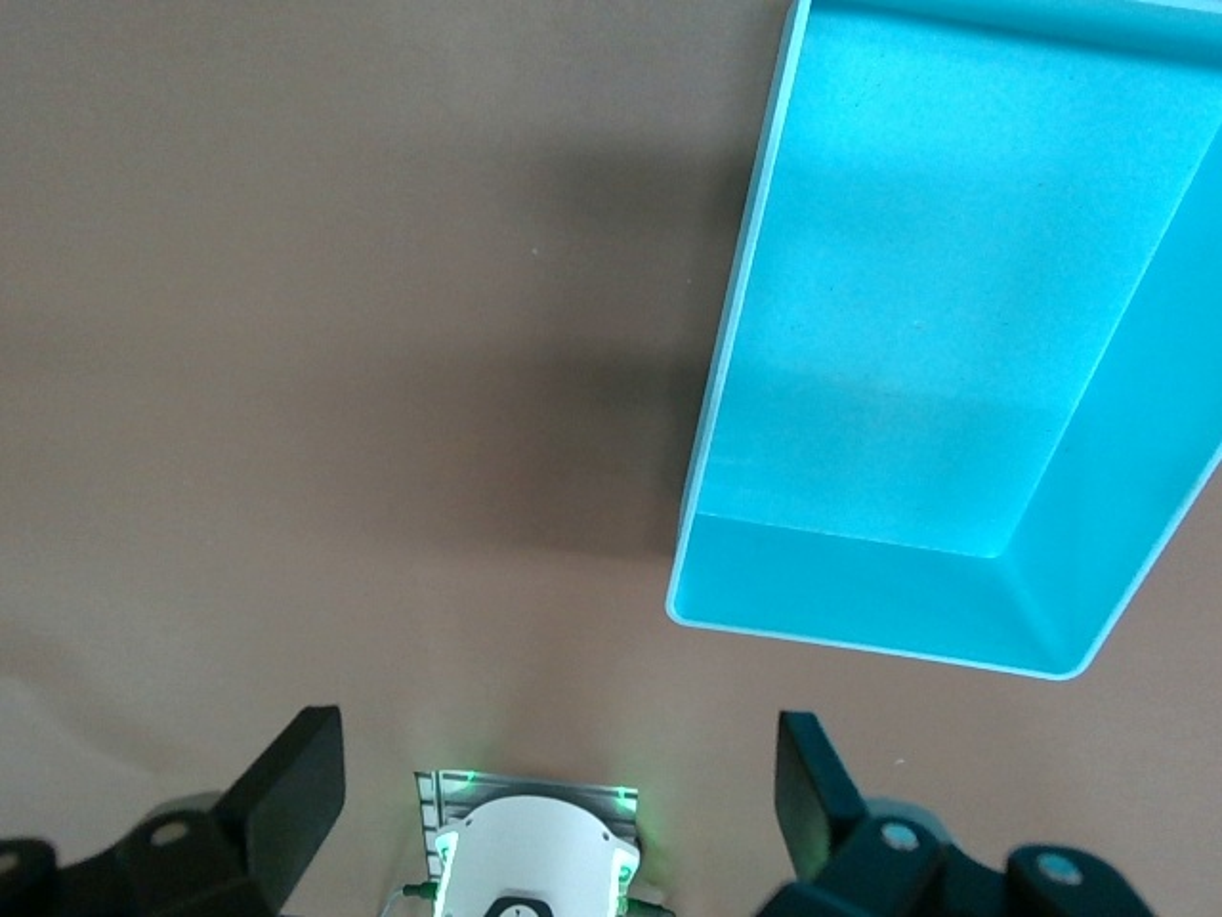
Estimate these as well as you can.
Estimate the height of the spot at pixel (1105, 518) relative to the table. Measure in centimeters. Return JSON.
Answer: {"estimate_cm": 6.6}
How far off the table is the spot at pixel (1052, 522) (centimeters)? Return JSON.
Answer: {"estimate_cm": 3.2}
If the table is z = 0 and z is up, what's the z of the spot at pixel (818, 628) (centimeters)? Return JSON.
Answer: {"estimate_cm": 9.2}
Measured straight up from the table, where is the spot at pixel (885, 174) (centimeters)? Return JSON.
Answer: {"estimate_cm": 0.0}
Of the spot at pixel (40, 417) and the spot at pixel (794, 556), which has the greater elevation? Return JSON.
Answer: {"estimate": "spot at pixel (794, 556)"}
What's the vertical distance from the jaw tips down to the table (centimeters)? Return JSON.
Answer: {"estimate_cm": 30.5}
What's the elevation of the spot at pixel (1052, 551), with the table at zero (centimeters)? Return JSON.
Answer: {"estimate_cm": 4.3}
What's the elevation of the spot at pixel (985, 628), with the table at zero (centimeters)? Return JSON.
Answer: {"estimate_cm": 7.2}
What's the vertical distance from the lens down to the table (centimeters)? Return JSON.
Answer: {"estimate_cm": 41.6}
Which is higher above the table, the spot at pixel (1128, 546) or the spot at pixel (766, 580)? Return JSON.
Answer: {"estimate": "spot at pixel (1128, 546)"}
